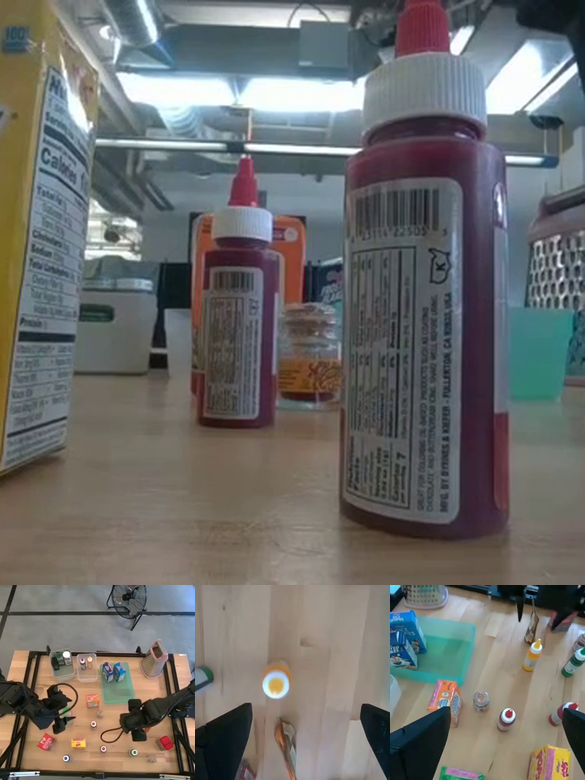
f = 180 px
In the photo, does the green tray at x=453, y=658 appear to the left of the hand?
yep
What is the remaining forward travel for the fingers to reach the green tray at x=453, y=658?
16.9 inches
